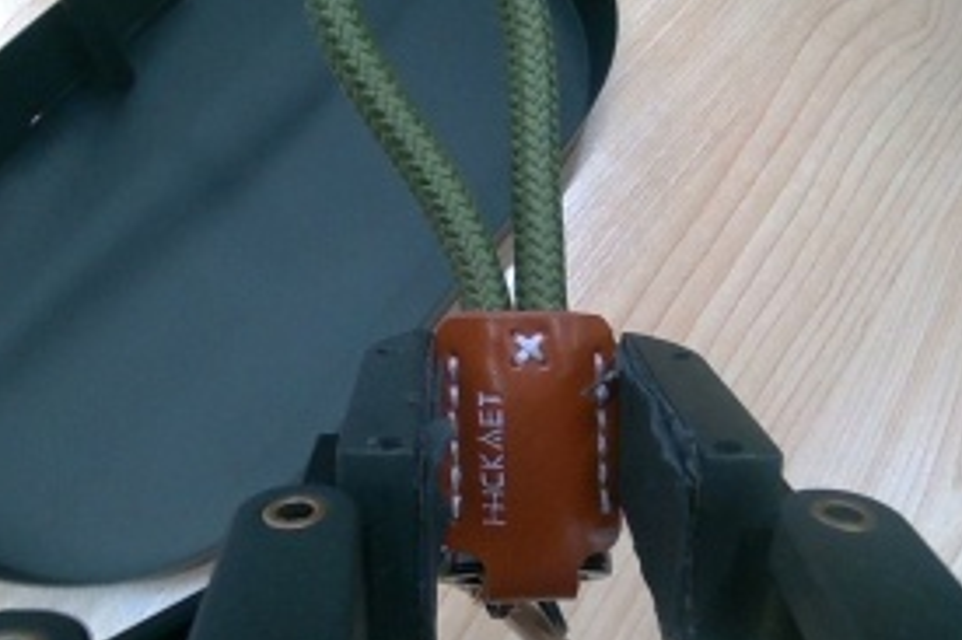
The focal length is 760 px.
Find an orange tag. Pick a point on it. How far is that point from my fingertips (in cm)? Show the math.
Where the fingertips would meet: at (547, 423), depth ≈ 11.2 cm
Orange tag: at (526, 400), depth ≈ 9.9 cm
Ahead = object depth - fingertip depth = 9.9 - 11.2 = -1.3 cm
Right of the fingertips ≈ -0.4 cm
Down from the fingertips ≈ -0.3 cm
Total distance = √(ahead² + right² + down²) = √((-1.3)² + (-0.4)² + (-0.3)²) = 1.4 cm
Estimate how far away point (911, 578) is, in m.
0.066
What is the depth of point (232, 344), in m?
0.250
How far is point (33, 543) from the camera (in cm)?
22.9
